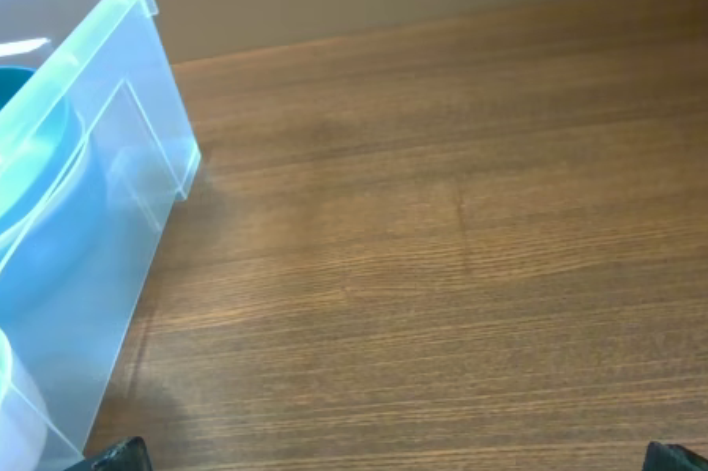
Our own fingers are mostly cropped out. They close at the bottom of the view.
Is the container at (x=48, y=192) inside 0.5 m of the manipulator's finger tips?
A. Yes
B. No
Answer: A. Yes
